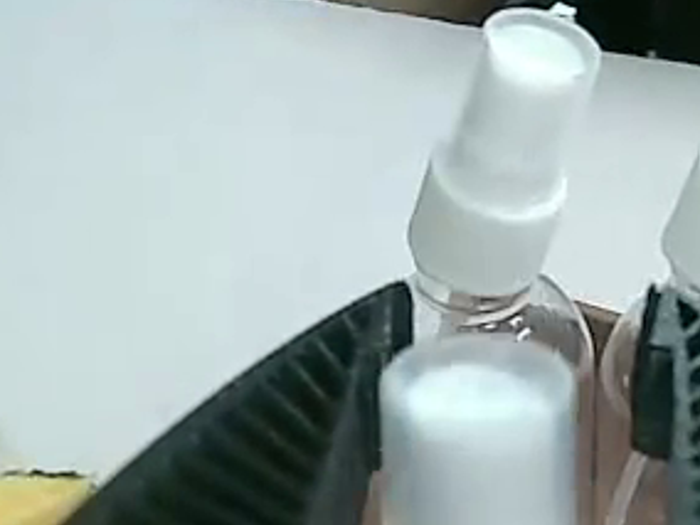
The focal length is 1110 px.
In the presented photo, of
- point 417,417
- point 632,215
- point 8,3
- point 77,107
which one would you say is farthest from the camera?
point 8,3

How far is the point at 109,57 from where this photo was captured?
0.540m

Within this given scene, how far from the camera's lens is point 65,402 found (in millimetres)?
344

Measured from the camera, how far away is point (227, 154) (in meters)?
0.452

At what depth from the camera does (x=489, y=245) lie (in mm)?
162

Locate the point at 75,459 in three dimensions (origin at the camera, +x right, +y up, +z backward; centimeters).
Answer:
(-7.4, -5.3, -32.3)

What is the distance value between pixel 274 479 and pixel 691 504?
0.124ft

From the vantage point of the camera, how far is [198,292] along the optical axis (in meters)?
0.380

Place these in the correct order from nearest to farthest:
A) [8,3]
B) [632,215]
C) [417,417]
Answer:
[417,417], [632,215], [8,3]

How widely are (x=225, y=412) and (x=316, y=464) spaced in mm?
12

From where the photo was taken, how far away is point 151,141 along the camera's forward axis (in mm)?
467

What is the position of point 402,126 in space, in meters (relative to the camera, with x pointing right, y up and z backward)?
(0.021, 0.055, -0.451)

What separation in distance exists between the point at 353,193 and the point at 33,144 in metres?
0.145

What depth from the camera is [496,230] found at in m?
0.161

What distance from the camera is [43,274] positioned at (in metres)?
0.400

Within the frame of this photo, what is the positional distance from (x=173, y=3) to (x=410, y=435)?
0.497 meters

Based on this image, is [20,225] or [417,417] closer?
[417,417]

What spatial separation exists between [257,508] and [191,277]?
28.9cm

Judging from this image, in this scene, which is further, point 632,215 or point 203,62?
point 203,62

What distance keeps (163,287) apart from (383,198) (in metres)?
0.084

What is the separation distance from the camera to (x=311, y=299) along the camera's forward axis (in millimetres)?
367

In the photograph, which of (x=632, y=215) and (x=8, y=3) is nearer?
(x=632, y=215)

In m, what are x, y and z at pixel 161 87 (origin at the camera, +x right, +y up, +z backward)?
(-0.083, 0.078, -0.508)
